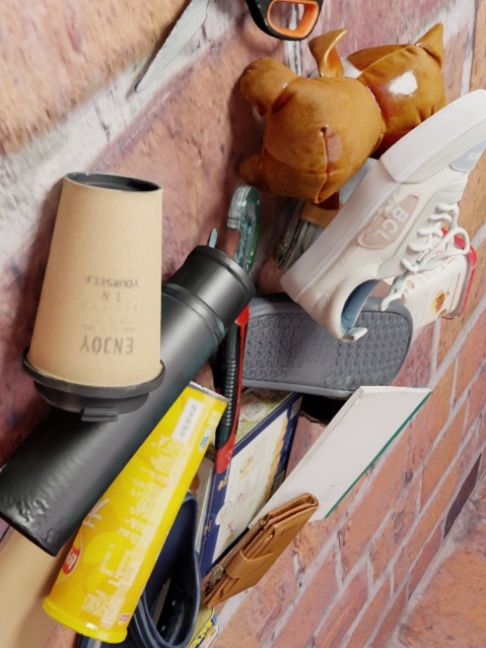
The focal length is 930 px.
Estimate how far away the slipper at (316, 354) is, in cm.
92.2
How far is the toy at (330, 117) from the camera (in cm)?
75.6
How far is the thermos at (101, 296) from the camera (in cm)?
58.7
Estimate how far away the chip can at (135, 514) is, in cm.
75.3
